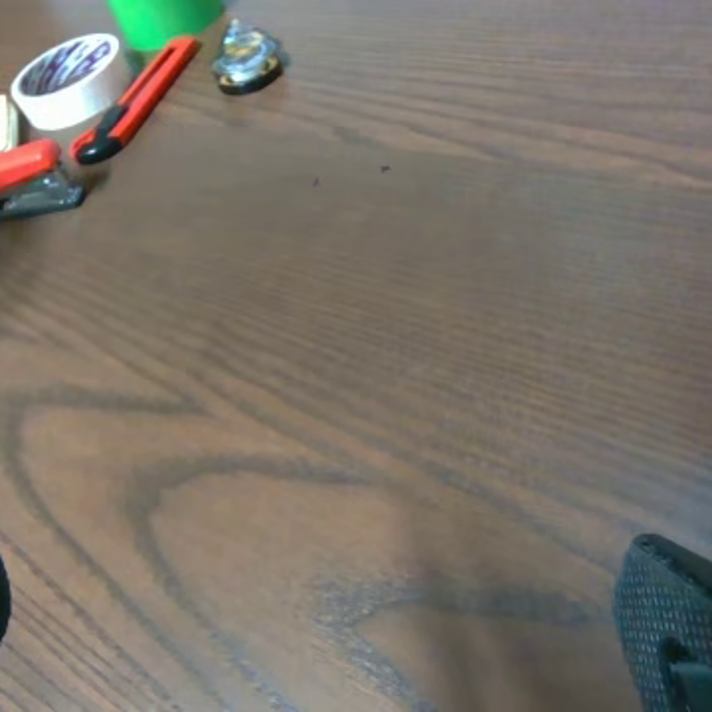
Q: Pulling the red utility knife at (x=103, y=139) to centre it in the picture: is the trailing edge its right or left side?
A: Left
Q: If grasping right here misses the stapler at (x=16, y=186), was the gripper too far to the right or left in the camera view?
A: Right
